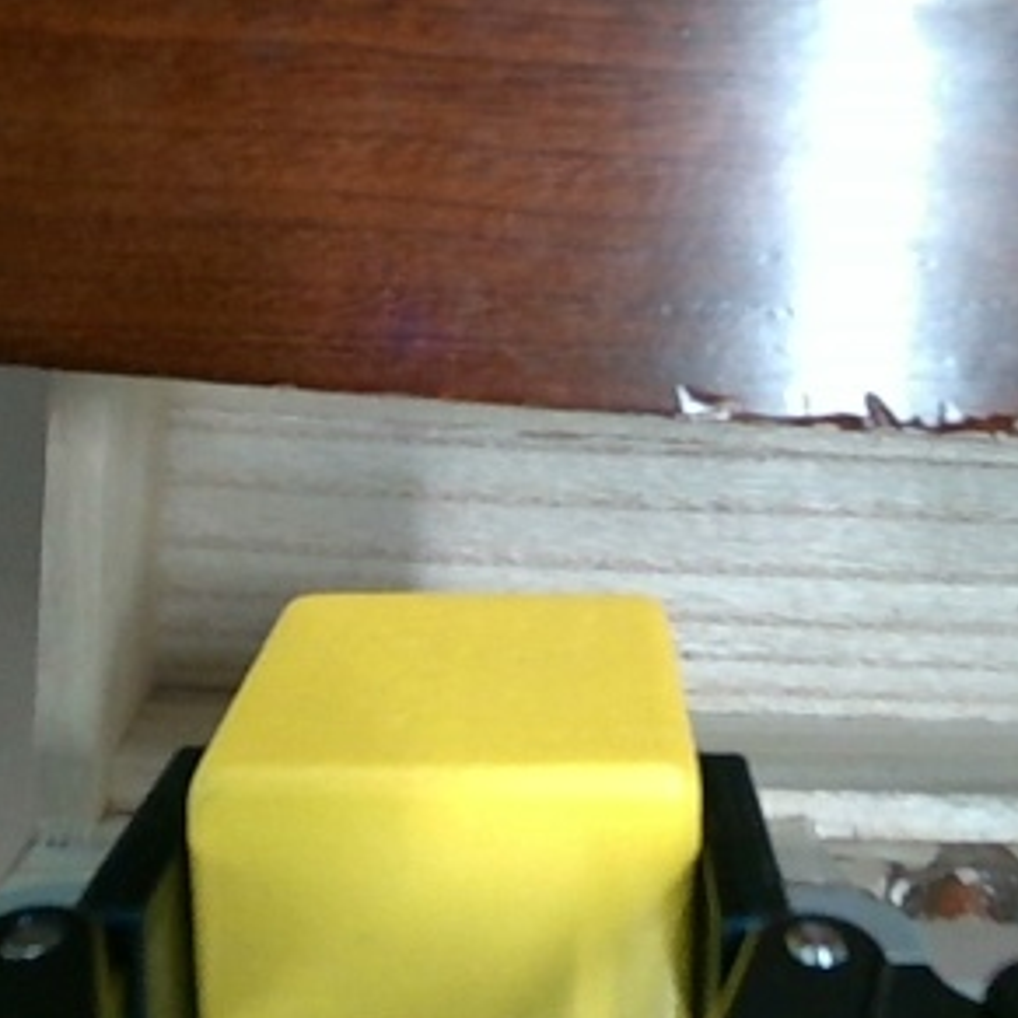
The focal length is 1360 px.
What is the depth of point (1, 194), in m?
0.181
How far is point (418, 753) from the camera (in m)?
0.133
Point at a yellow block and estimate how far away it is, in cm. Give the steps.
Location: (446, 799)
Edge pixels: (194, 881), (687, 881)
Size in the image = 687 − 194 = 493 px
Real size ≈ 4.8 cm
Depth = focal length × real size ÷ size in the image = 1360 × 4.8 ÷ 493 = 13.2 cm
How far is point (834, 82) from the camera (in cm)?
19.0
